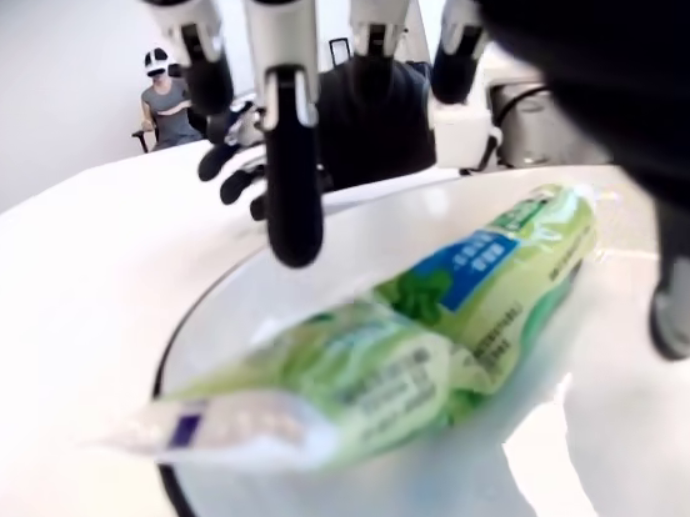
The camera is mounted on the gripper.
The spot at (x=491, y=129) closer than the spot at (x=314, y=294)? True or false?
False
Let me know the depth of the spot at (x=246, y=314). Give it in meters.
The camera is 0.116 m from the spot at (x=246, y=314).
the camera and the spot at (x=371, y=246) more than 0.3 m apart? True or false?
False
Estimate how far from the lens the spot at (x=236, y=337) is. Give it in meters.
Looks like 0.109 m.
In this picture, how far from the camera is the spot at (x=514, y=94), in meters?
Looks like 0.183 m.
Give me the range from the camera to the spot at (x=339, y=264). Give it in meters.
Roughly 0.140 m from the viewpoint.
